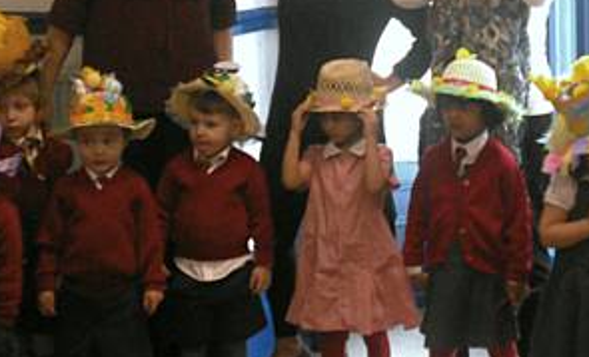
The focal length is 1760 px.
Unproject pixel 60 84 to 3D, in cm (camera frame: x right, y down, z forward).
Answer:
(-68, -27, 520)

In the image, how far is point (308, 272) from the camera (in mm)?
4655

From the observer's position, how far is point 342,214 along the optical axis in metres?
4.59

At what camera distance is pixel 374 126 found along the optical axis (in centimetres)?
456

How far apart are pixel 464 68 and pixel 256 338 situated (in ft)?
4.16

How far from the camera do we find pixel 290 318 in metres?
4.68

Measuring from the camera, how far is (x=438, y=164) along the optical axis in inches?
173

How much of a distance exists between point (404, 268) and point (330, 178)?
0.30 meters

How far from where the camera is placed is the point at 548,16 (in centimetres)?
552

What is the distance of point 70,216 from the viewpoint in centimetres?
459

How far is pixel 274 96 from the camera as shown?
4.90 m

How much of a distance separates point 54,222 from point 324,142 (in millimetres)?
739

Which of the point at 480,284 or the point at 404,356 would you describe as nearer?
the point at 480,284

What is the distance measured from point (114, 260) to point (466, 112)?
3.23 feet

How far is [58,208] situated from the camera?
15.1 feet

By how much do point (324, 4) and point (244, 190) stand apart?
0.56m

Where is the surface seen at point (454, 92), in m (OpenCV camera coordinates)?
(0.39, -0.21, 4.25)

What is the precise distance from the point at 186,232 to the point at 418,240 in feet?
2.08

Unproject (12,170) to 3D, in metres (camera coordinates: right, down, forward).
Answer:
(-0.73, -0.02, 4.63)

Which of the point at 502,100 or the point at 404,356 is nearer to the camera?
the point at 502,100
